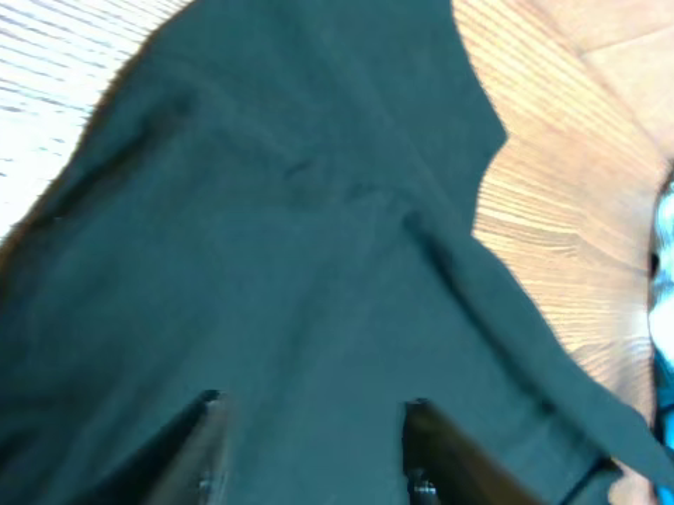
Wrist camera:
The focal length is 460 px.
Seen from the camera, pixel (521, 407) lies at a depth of 33.6 cm.
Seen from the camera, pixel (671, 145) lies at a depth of 63.9 cm.
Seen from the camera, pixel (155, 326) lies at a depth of 14.2 cm.
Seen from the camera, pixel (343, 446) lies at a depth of 20.3 cm.
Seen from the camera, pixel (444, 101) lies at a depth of 25.0 cm.
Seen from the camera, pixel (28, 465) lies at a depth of 11.8 cm.
